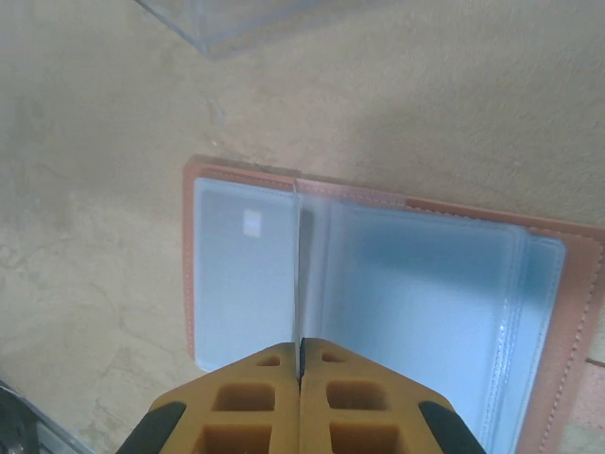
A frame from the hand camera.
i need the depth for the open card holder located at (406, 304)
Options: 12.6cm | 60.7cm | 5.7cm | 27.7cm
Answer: 12.6cm
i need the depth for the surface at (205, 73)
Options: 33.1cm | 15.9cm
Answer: 15.9cm
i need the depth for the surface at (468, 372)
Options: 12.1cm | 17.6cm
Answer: 12.1cm
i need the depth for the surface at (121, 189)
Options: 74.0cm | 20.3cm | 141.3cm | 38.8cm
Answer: 20.3cm
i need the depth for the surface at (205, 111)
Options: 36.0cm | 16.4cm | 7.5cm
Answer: 16.4cm
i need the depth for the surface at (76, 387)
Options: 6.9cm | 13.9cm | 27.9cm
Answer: 27.9cm
